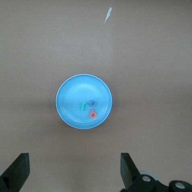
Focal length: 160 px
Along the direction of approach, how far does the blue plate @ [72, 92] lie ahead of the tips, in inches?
About 15.7 in, forward only.
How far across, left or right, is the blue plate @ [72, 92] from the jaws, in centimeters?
Looks like 3.7 cm left.
